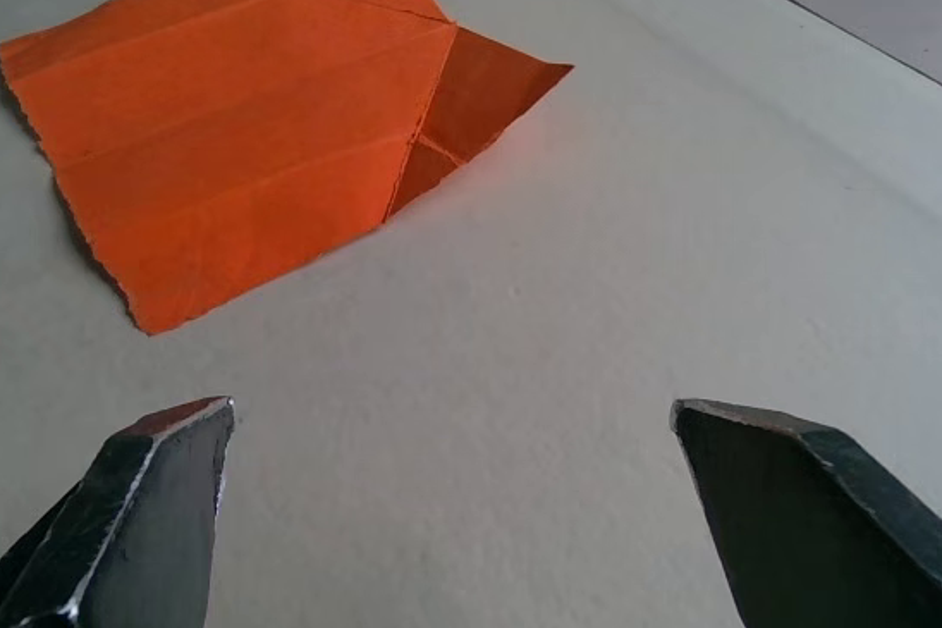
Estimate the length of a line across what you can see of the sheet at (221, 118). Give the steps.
True size ≈ 14.4 cm
Endpoints: (63, 198), (441, 9)
Size in pixels = √((441 - 63)² + (198 - 9)²) = 423 px
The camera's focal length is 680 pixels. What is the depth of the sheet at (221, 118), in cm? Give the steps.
Distance from the camera = focal length × true size / size in pixels = 680 × 14.4 / 423 = 23.1 cm
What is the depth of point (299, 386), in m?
0.165
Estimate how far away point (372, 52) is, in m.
0.227
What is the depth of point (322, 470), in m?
0.155
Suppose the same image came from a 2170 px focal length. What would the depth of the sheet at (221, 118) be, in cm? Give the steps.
Distance from the camera = focal length × true size / size in pixels = 2170 × 14.4 / 423 = 73.9 cm
